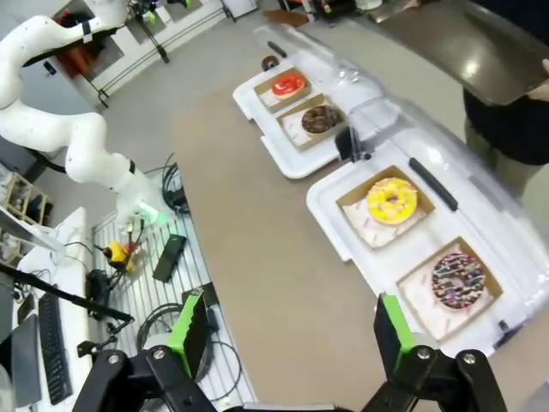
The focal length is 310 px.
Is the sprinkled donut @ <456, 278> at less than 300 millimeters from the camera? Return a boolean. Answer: False
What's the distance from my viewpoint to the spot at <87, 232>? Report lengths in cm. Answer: ~108.2 centimeters
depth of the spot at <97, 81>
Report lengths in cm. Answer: ~339.5 centimeters
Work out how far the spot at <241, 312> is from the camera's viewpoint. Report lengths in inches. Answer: ~22.9 inches
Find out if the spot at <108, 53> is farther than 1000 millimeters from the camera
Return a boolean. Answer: True
